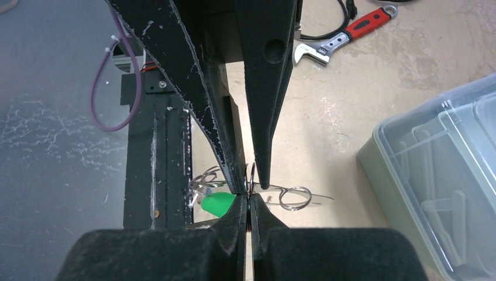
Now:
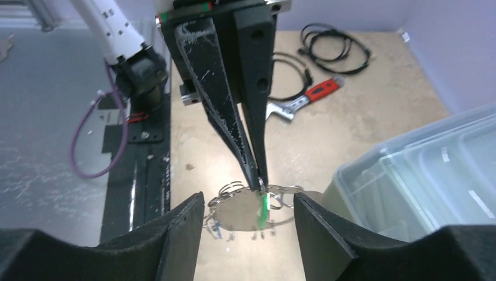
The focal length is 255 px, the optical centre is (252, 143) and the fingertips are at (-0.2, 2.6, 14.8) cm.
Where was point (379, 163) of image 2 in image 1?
[437, 120]
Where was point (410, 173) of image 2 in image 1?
[482, 133]
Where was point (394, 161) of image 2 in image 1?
[459, 118]
